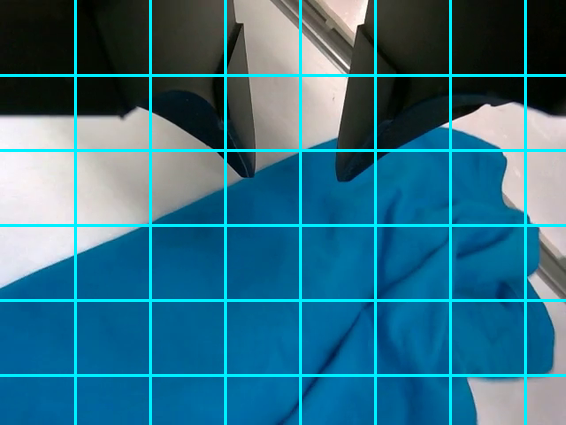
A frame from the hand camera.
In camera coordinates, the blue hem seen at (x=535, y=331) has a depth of 10 in.
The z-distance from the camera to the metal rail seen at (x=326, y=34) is 10 in.
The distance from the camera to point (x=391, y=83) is 3 in.
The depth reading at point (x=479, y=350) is 9 in.
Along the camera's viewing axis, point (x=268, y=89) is 9 in out.
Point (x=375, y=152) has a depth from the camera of 4 in.
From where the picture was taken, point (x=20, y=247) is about 6 in away.
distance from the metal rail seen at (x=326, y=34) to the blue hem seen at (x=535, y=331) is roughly 11 in
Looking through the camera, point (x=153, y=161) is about 7 in away.
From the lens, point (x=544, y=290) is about 11 in away.
